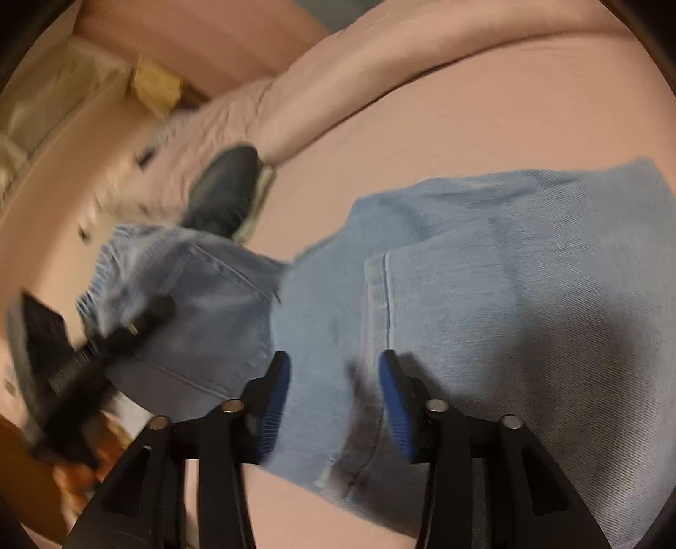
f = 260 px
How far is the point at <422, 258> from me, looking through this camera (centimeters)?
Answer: 13.3cm
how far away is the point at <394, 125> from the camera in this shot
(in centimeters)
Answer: 21.0cm
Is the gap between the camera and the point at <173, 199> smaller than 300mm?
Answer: no
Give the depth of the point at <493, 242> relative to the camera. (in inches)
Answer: 4.4in
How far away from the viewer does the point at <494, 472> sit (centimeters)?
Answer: 5.2cm
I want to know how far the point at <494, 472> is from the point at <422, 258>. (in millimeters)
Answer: 106mm
